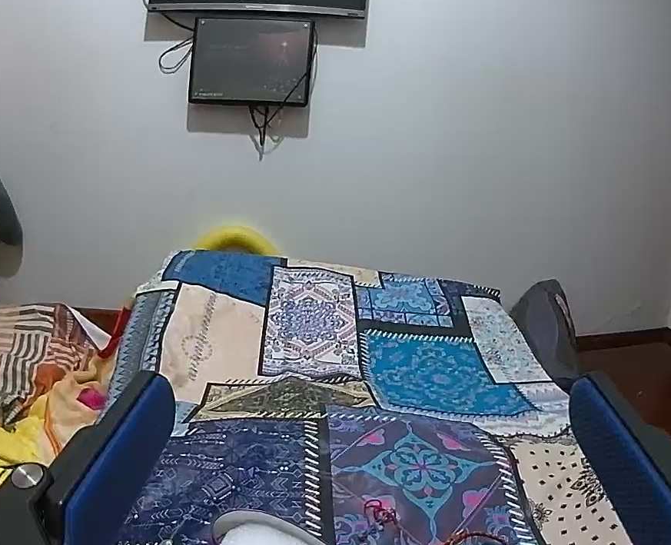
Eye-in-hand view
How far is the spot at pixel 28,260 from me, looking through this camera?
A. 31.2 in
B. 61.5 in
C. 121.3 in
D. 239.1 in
B
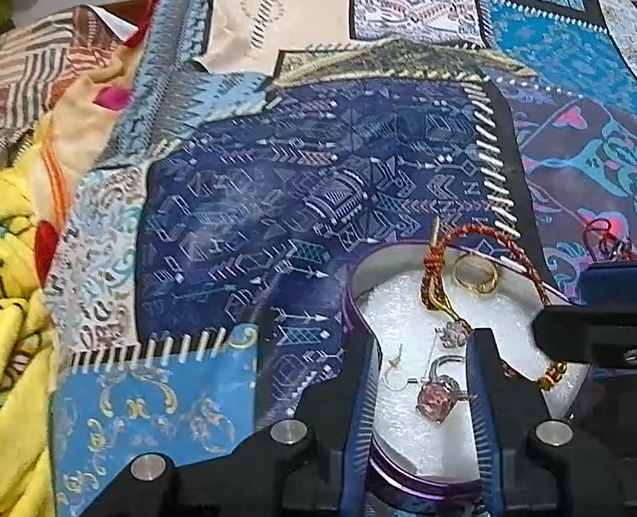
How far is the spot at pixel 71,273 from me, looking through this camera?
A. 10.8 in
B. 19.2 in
A
